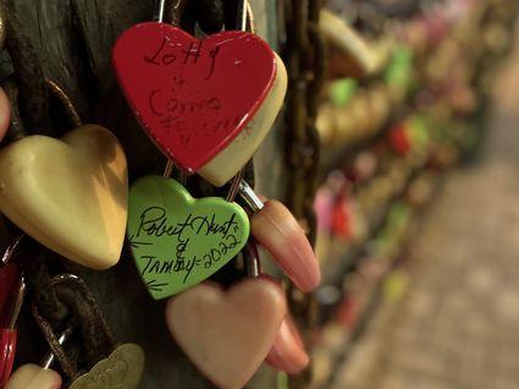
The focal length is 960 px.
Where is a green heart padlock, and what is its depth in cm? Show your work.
Location: (181, 235)
Edge pixels: (128, 220), (241, 250)
Apparent span = sqrt((241 - 128)^2 + (250 - 220)^2) = 117 px
Actual span ≈ 3.4 cm
Distance = focal length * actual span / apparent span = 960 * 3.4 / 117 = 27.9 cm
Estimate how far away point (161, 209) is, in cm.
27.8
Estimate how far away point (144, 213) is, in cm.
27.8
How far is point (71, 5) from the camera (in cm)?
26.0
